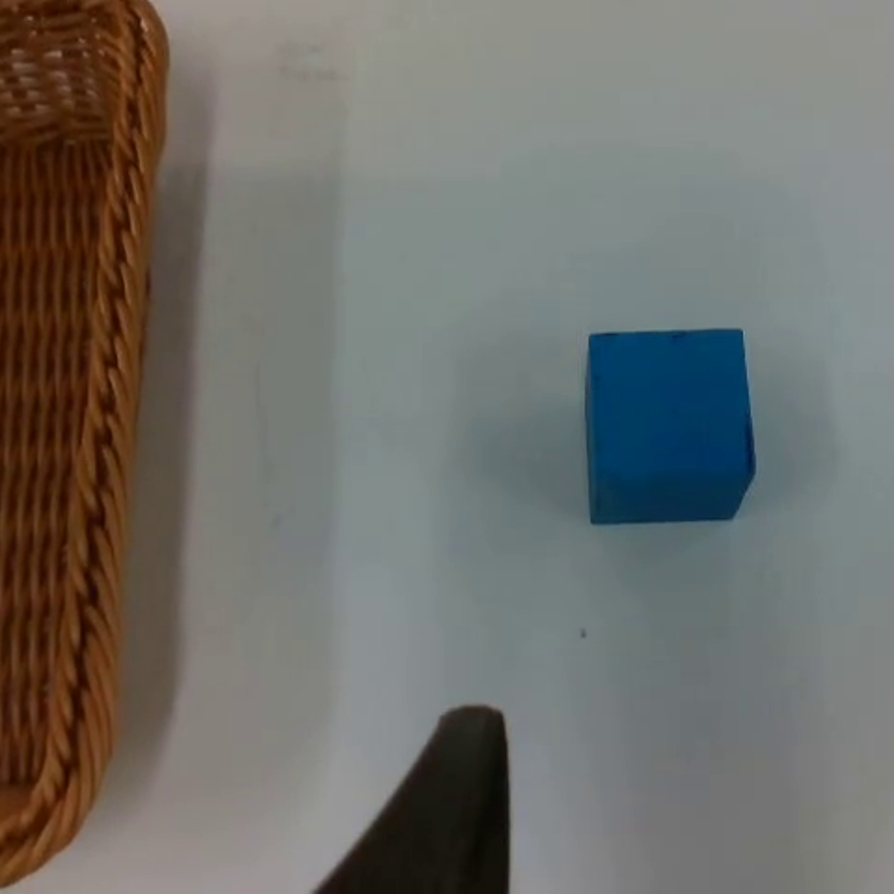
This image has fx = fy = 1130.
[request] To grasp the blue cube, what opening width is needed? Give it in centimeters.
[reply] 5.0
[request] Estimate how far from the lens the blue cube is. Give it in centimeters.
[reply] 34.8
